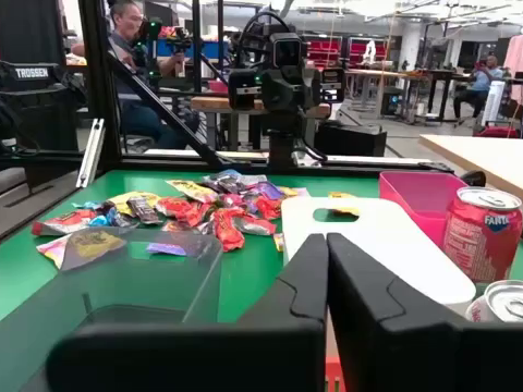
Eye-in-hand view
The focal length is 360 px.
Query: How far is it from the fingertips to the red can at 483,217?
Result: About 0.257 m.
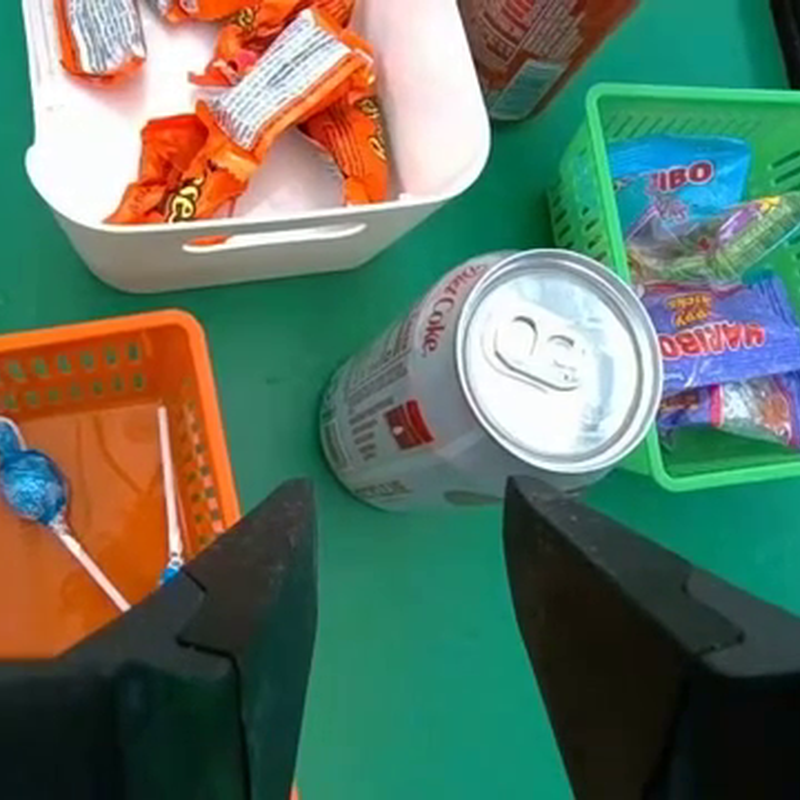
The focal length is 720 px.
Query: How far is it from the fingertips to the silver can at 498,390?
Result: About 0.064 m.
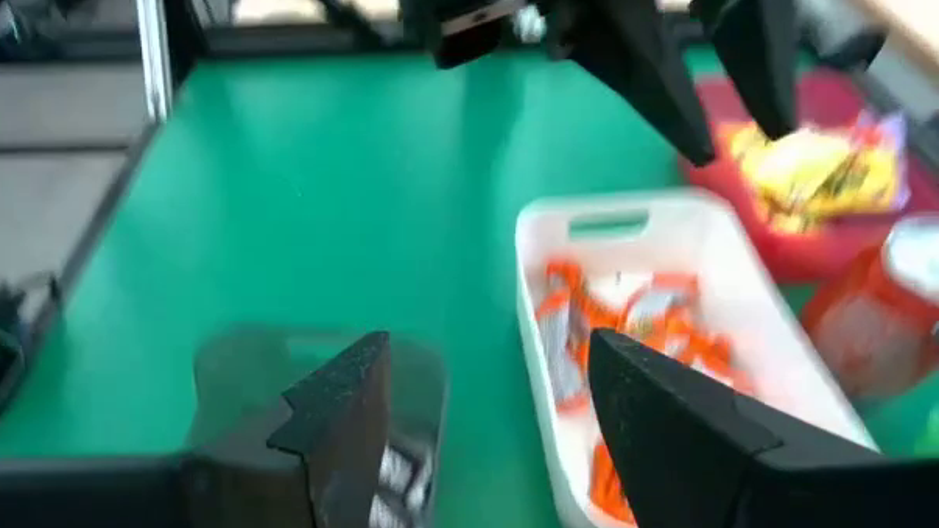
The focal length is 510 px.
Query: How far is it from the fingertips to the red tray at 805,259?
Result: About 0.333 m.
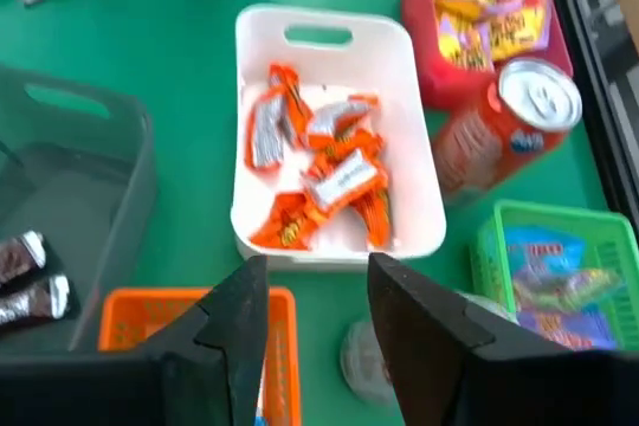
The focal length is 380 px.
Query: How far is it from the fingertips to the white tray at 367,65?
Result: About 0.279 m.
